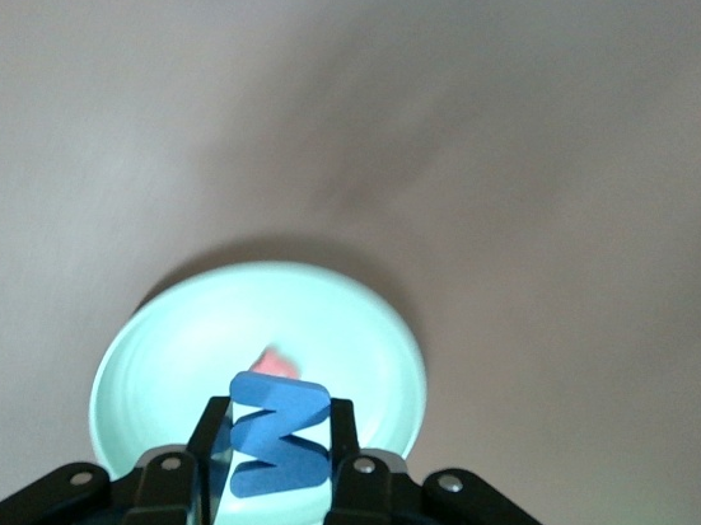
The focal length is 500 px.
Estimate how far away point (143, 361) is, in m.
0.29
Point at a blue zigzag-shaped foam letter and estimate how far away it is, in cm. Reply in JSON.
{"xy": [276, 444], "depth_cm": 14.3}
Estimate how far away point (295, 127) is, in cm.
26.4
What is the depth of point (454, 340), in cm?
32.4
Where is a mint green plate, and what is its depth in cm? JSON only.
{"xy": [154, 365], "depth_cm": 29.4}
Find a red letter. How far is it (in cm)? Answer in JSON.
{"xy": [274, 361], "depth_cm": 30.1}
